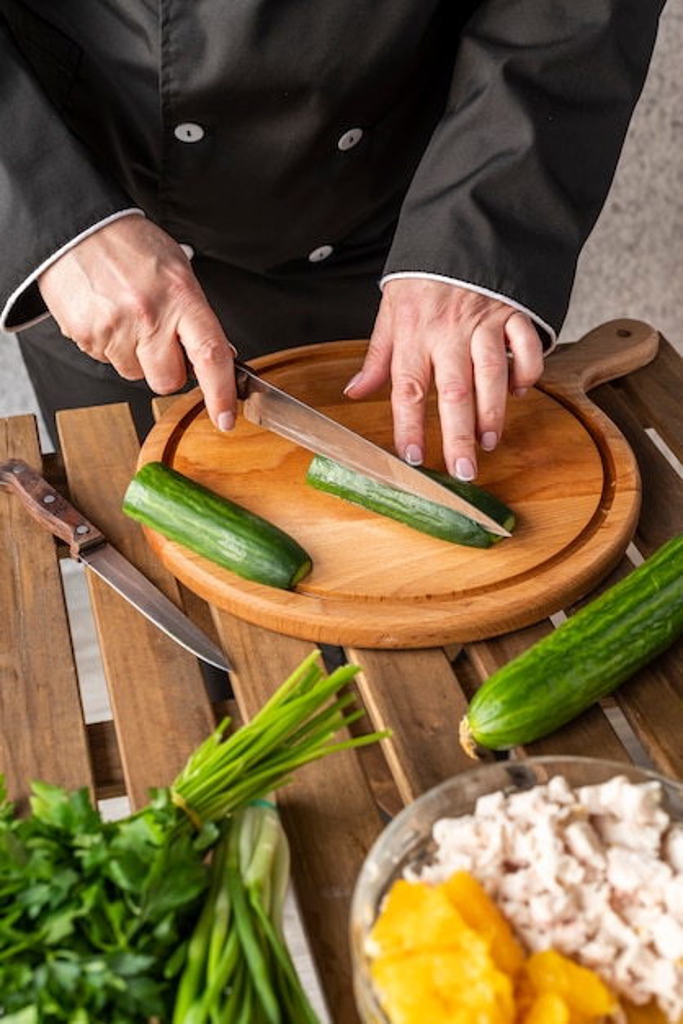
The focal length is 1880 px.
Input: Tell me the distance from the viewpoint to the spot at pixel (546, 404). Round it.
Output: 1.24 m
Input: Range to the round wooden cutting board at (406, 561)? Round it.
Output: 1.10 m
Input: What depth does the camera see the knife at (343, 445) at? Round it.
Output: 1.13 m
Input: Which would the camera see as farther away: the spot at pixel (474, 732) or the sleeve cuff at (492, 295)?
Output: the sleeve cuff at (492, 295)
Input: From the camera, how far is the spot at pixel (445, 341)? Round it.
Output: 1.17 m
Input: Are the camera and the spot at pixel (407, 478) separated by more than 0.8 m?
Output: yep
